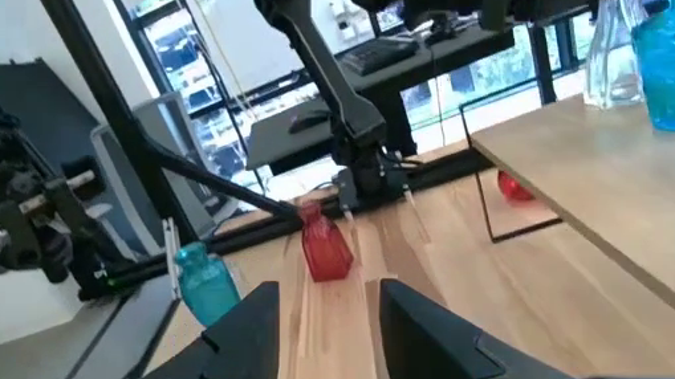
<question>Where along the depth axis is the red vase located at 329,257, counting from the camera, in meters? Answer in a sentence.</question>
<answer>Measured from the camera, the red vase located at 329,257 is 0.598 metres away.</answer>
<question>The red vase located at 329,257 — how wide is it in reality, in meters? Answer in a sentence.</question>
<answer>Measured across, the red vase located at 329,257 comes to 0.058 metres.</answer>
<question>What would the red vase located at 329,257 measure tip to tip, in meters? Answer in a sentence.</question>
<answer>Tip to tip, the red vase located at 329,257 measures about 0.111 metres.</answer>
